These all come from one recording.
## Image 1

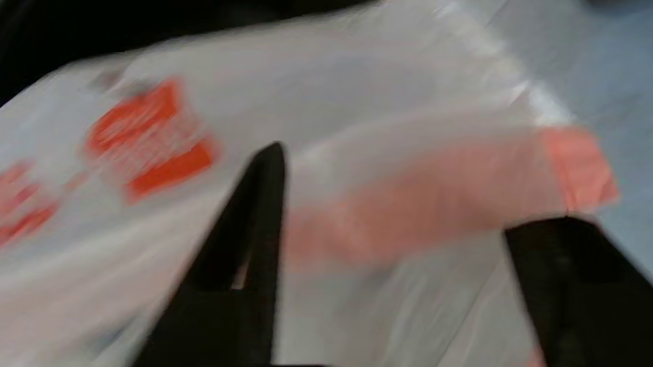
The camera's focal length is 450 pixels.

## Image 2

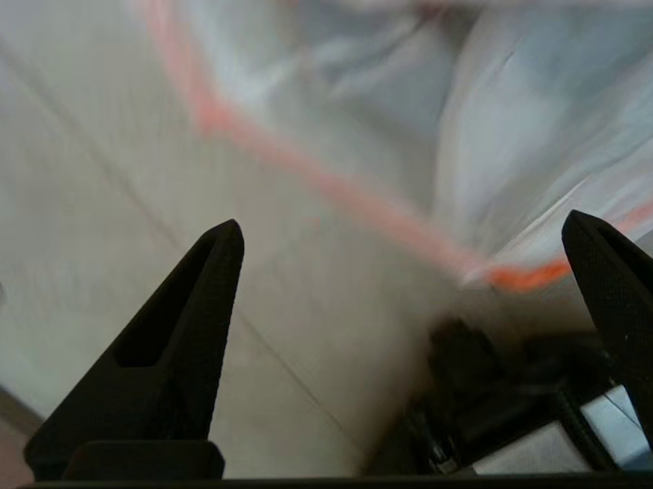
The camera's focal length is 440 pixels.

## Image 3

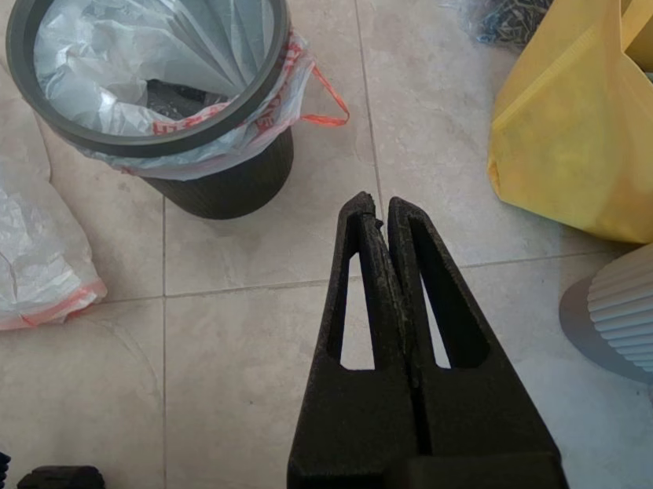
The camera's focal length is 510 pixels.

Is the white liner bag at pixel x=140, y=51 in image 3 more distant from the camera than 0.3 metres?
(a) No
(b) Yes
b

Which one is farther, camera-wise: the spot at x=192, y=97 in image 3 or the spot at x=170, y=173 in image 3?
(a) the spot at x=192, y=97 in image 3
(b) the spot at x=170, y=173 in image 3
a

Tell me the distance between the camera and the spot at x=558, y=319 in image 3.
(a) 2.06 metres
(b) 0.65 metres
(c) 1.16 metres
b

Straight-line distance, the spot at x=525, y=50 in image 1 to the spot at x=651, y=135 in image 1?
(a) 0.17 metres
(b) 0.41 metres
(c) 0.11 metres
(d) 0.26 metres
d

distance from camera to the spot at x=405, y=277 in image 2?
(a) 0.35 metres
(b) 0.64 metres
b

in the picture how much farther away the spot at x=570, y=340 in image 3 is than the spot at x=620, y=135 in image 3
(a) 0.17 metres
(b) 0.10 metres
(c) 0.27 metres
a

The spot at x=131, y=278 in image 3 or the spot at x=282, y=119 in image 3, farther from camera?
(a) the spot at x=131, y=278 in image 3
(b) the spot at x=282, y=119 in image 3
a

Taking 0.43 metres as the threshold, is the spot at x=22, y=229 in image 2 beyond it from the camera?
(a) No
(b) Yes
b

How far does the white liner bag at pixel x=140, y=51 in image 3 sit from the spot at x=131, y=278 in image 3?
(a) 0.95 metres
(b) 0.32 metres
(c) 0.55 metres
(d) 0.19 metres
b

